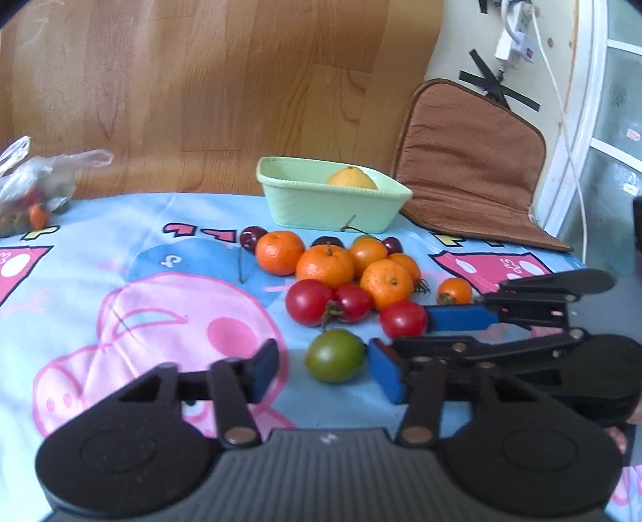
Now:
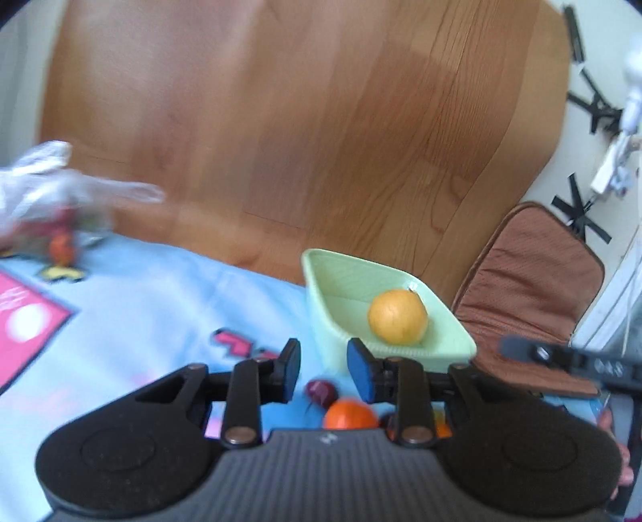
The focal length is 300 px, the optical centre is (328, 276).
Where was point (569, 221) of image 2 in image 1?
[483, 91]
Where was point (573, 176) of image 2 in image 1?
[474, 51]
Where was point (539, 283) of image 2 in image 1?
[471, 152]
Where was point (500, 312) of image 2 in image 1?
[441, 185]
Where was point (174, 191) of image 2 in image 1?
[123, 153]
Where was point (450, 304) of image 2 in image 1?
hidden
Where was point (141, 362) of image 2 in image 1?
[106, 257]
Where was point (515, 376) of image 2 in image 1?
[465, 229]
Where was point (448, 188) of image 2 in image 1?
[349, 82]
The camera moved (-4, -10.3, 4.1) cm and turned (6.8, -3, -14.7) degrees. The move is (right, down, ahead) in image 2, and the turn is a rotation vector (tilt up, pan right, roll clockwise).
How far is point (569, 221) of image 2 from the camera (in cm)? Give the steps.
In image 1: (483, 91)
Lens distortion: too large to triangulate
Depth: about 38.2 cm
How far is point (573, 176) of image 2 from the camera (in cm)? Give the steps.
In image 1: (474, 51)
Lens distortion: too large to triangulate
Depth: about 34.3 cm
